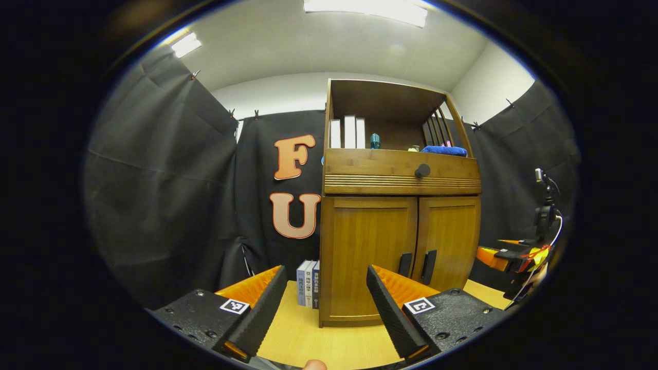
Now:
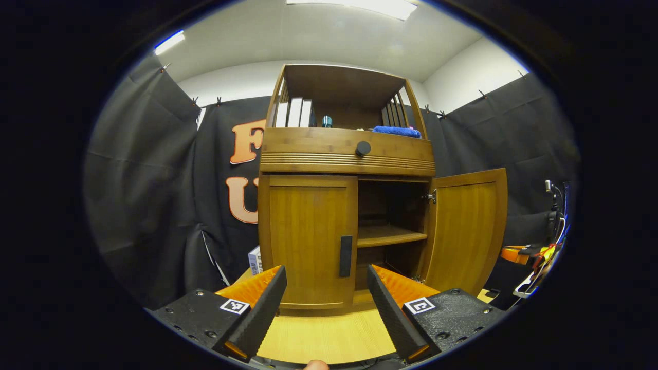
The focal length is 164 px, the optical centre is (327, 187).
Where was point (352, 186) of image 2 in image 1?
[412, 207]
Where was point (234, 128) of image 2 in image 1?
[276, 143]
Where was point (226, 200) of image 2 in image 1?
[270, 215]
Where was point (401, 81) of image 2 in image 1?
[442, 96]
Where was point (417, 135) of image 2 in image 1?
[464, 154]
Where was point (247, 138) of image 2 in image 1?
[290, 154]
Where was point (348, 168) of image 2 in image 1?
[409, 190]
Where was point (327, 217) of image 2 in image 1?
[389, 237]
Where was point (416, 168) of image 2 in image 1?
[466, 187]
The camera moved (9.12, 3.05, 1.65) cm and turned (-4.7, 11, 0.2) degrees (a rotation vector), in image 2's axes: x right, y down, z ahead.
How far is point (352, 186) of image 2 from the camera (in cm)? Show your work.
Same point in image 1: (412, 207)
Lens distortion: too large to triangulate
Estimated depth ≈ 46.2 cm
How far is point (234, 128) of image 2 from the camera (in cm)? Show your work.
Same point in image 1: (276, 143)
Lens distortion: too large to triangulate
Estimated depth ≈ 92.1 cm
